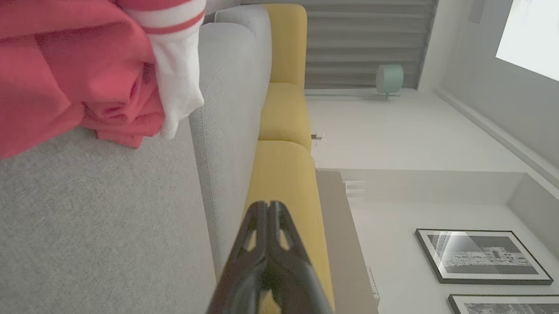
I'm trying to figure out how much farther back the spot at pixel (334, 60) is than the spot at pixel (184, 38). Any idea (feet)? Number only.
11.9
